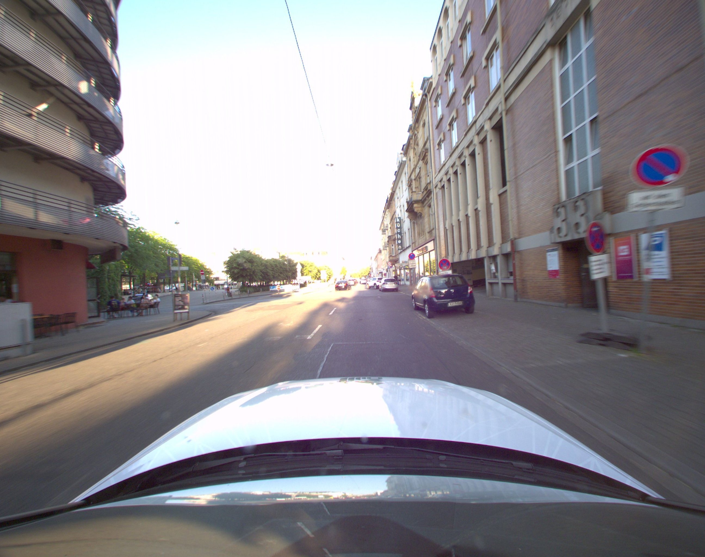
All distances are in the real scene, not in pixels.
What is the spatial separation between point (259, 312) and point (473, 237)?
12738mm

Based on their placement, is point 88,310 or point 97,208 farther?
point 88,310

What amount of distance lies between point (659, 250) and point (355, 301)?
1320 cm

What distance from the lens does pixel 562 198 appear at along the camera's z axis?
8.47 m

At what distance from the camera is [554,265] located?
881 centimetres

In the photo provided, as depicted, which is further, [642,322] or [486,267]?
[486,267]

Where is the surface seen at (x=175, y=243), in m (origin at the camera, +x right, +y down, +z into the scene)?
(-40.85, -7.36, 59.09)

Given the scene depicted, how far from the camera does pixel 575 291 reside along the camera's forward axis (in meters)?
8.41

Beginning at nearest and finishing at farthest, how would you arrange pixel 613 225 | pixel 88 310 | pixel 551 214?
pixel 613 225
pixel 551 214
pixel 88 310

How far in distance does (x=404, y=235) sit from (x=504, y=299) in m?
27.1

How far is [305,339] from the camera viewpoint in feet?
22.2

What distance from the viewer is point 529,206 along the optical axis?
9.94 m

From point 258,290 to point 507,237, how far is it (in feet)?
153

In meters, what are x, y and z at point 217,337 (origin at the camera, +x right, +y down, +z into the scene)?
(-4.23, 1.82, 7.99)

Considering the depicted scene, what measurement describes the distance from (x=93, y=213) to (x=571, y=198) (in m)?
17.5

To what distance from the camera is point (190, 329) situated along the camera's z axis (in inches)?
394

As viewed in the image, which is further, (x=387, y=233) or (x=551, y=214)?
(x=387, y=233)

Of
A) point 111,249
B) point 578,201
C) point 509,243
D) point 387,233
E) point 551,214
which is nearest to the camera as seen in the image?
point 578,201

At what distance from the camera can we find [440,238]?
2133cm

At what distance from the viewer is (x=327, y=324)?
353 inches

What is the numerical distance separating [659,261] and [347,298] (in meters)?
16.9

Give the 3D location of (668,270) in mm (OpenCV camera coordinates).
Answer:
(6555, -139, 5553)

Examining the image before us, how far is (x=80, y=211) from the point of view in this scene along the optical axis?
39.0ft
